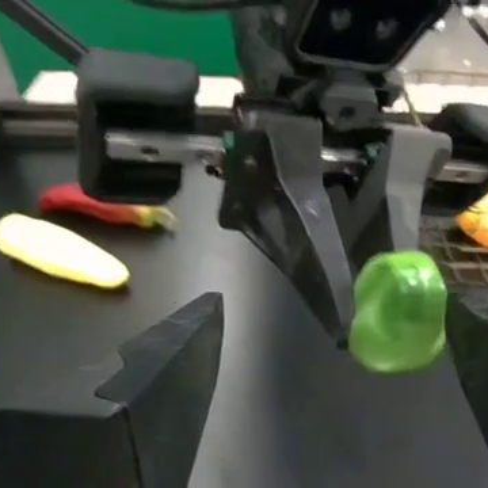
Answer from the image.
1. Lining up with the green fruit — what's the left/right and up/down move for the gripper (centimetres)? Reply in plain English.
Relative to where the gripper currently aims, the green fruit lies 1.5 cm right and 0.1 cm up.
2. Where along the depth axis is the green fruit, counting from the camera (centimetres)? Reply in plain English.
The green fruit sits 11.8 cm from the camera.
